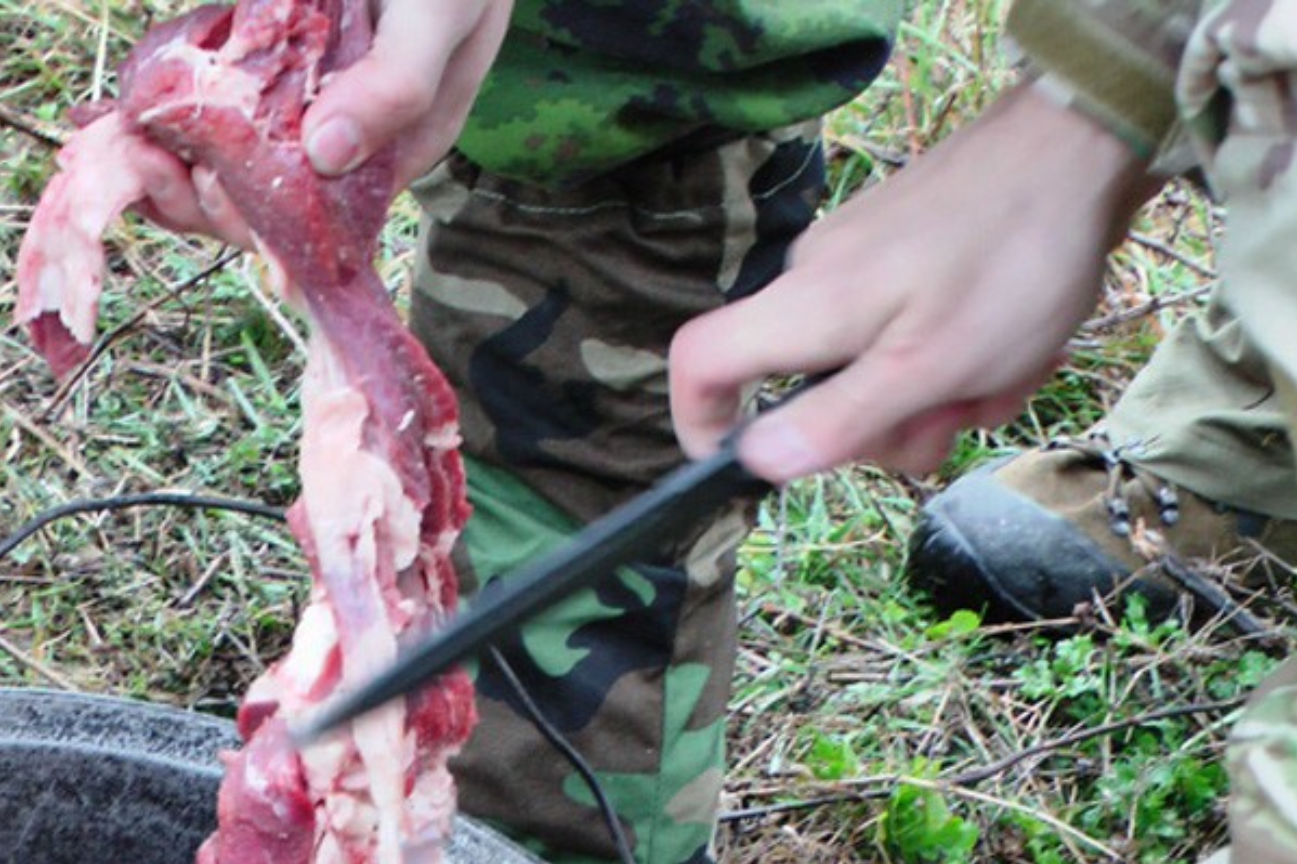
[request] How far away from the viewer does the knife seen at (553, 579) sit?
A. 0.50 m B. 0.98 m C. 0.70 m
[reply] B. 0.98 m
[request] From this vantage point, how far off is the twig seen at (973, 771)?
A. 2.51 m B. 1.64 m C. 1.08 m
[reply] B. 1.64 m
